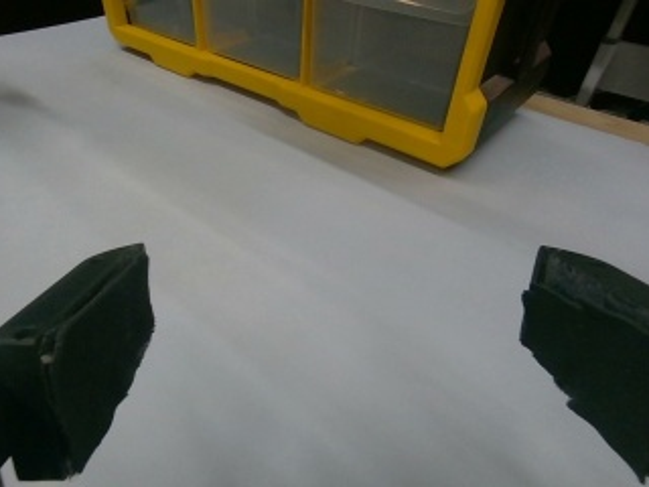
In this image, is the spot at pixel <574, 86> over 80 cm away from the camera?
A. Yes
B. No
A. Yes
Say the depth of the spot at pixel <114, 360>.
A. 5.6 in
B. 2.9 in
B. 2.9 in
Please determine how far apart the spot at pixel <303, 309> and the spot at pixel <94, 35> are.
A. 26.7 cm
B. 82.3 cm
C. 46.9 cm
C. 46.9 cm
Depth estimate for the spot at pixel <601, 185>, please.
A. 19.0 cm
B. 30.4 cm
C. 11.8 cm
B. 30.4 cm
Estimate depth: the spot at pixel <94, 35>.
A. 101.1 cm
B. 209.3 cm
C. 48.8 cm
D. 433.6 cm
C. 48.8 cm
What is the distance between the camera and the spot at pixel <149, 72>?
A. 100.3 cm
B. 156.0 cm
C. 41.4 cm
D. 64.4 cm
C. 41.4 cm
